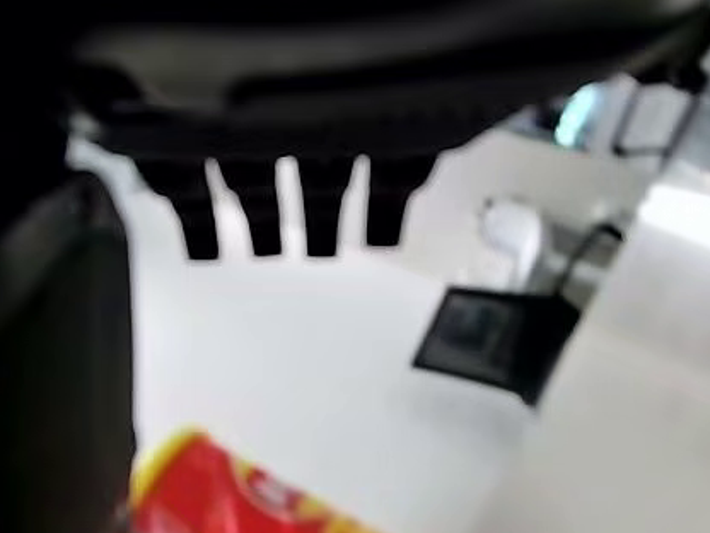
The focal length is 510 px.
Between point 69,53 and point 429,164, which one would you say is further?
point 429,164

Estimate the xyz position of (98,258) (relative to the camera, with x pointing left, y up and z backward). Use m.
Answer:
(0.034, 0.001, -0.065)

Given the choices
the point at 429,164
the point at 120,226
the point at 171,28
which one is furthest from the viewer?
the point at 429,164

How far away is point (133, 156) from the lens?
72 millimetres

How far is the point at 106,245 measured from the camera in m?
0.067

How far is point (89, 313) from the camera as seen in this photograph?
6.5cm

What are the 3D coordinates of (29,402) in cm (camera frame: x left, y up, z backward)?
(3.8, -1.6, -5.8)

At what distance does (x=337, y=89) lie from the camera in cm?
6.0

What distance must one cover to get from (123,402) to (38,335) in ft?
0.073

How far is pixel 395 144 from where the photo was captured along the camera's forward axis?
7.7 cm

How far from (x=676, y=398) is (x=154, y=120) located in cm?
40.3

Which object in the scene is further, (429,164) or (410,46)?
(429,164)

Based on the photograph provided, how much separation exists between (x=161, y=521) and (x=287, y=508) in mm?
45

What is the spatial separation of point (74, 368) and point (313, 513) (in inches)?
6.13

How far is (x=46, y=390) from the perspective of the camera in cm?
6.0

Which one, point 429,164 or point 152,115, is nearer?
point 152,115

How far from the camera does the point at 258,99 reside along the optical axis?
61mm

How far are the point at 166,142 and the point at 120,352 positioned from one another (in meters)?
0.031

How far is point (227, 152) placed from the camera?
7.6 cm

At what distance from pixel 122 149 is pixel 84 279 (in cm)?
1.9

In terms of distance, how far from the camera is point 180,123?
6.5 cm

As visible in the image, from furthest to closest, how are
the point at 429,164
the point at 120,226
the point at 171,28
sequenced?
1. the point at 429,164
2. the point at 120,226
3. the point at 171,28

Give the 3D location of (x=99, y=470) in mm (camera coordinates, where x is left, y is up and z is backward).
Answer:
(36, -29, -71)
